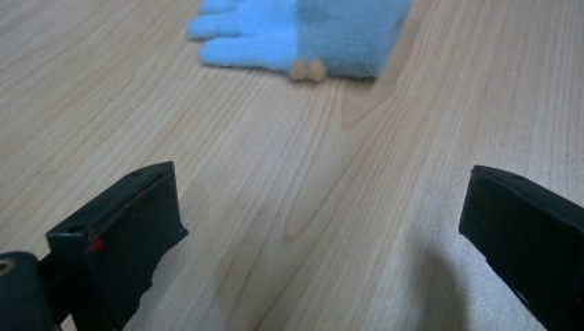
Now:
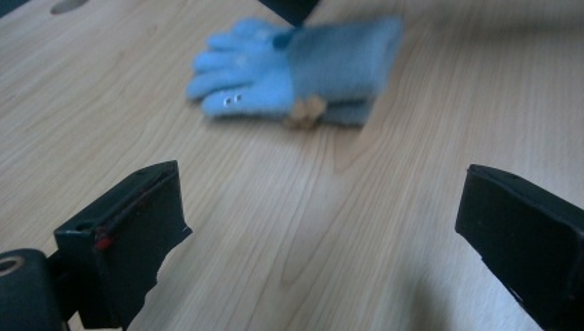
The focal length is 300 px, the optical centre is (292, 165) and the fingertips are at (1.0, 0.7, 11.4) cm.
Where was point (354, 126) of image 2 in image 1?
[367, 79]
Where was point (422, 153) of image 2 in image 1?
[437, 111]
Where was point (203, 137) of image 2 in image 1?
[200, 84]
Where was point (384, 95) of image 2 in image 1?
[400, 49]
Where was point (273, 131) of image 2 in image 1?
[277, 81]
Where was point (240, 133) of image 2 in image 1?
[241, 81]
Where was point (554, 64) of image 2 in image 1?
out of view
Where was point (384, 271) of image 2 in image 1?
[395, 228]
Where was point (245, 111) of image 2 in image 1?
[245, 64]
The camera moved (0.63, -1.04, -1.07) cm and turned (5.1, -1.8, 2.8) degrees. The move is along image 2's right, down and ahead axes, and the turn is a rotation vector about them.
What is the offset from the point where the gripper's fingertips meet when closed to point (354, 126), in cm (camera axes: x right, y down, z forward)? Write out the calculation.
Match in image 1: (367, 79)
Lens distortion: small
Corrected for the turn = (367, 79) rotated by (-5.1, 1.8, -2.8) degrees = (372, 103)
Shift in y = 103 - 126 = -23 px
Pixels from centre = 103 - 165 = -62 px
Depth = (focal length × move down - pixels from centre × move ahead) / shift = (300 × (-1.04) - (-62) × (-1.07)) / (-23) = (-312 - 66.34) / (-23) = -378.34 / (-23) = 16.4 cm
Right of the camera = (x - centre x) × depth / focal length = (354 - 292) × 16.4 / 300 = 3.4 cm
Down from the camera = (y - centre y) × depth / focal length = (126 - 165) × 16.4 / 300 = -2.1 cm
Offset = (right, down, depth) - fingertips = (3.4, -2.1, 16.4) - (1.0, 0.7, 11.4) = (2.4, -2.8, 5.0) cm
Between the fingers? no
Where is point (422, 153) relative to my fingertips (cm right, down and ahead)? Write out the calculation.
Match in image 1: (437, 111)
Lens distortion: small
Corrected for the turn = (437, 111) rotated by (-5.1, 1.8, -2.8) degrees = (445, 130)
Shift in x = 445 - 422 = 23 px
Pixels from centre = 445 - 292 = 153 px
Depth = (focal length × move right - pixels from centre × move ahead) / shift = (300 × 0.63 - 153 × (-1.07)) / 23 = (189 - (-163.71)) / 23 = 352.71 / 23 = 15.3 cm
Right of the camera = (x - centre x) × depth / focal length = (422 - 292) × 15.3 / 300 = 6.6 cm
Down from the camera = (y - centre y) × depth / focal length = (153 - 165) × 15.3 / 300 = -0.6 cm
Offset = (right, down, depth) - fingertips = (6.6, -0.6, 15.3) - (1.0, 0.7, 11.4) = (5.6, -1.3, 3.9) cm
Between the fingers? no
